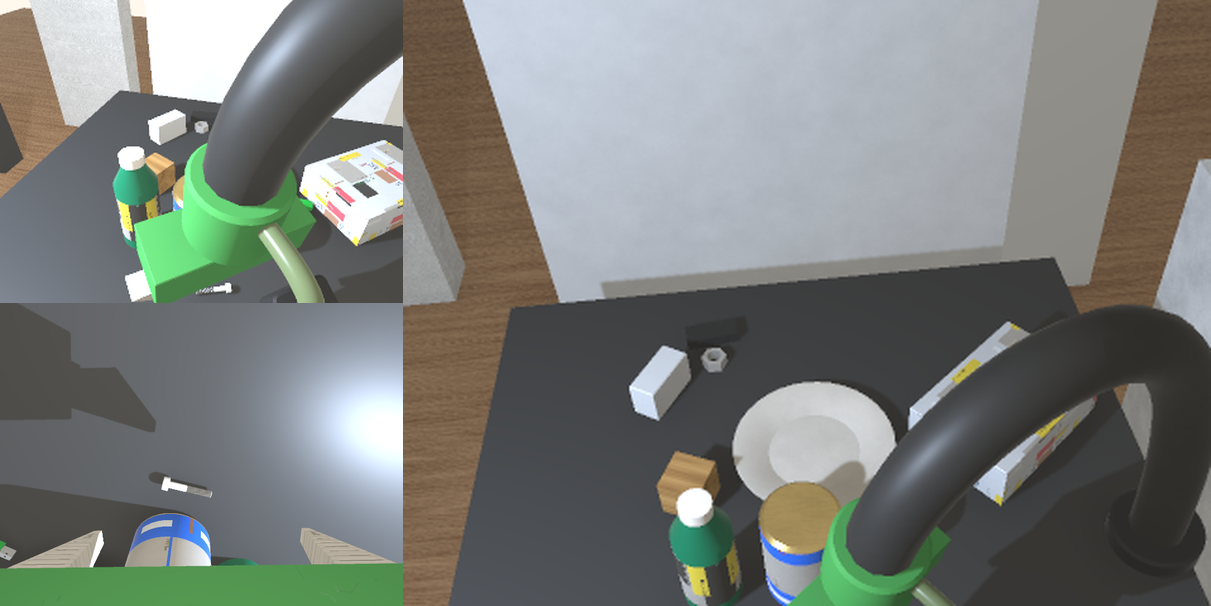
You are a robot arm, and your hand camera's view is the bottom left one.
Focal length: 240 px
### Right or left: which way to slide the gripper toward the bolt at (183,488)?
The answer is left.

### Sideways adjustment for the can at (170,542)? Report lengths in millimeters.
Just about 24 mm to the left.

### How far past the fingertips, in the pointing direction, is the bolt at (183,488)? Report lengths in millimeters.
75 mm from the fingertips.

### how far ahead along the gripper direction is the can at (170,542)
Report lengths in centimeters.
It's 5.1 cm.

